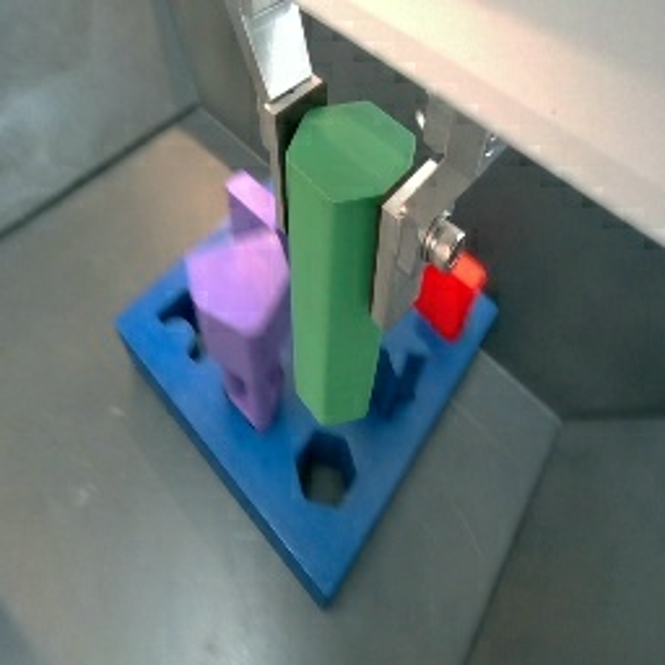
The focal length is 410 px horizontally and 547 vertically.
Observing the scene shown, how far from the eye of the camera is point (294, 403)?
302 mm

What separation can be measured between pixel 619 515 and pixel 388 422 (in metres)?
0.164

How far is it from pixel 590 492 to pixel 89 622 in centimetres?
36.6

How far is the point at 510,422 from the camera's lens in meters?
0.362

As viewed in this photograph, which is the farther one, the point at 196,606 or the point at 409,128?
the point at 409,128

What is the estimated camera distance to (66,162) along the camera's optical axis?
447 millimetres

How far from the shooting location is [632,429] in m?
0.312

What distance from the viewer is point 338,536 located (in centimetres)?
26.3

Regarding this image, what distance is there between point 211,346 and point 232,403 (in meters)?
0.076

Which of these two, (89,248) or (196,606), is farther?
(89,248)

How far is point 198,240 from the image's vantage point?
43.2cm

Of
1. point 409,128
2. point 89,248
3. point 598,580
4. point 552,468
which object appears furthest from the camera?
point 89,248

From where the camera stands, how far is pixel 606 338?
315 mm

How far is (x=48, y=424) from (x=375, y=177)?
1.119 feet

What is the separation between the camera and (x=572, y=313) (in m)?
0.325

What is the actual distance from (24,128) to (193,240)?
0.654 ft

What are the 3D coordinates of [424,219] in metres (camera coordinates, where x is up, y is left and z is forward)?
(0.023, -0.027, 0.108)

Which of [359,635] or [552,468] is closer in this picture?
[359,635]

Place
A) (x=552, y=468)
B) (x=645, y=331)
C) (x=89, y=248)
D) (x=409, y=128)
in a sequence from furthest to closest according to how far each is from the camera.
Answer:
(x=89, y=248), (x=409, y=128), (x=552, y=468), (x=645, y=331)

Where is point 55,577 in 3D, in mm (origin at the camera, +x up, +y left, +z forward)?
(-132, 192, 287)

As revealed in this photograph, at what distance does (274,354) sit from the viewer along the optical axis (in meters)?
0.240

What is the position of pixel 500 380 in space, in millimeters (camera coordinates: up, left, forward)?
(-34, -165, 380)

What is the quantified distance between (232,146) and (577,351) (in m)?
0.410
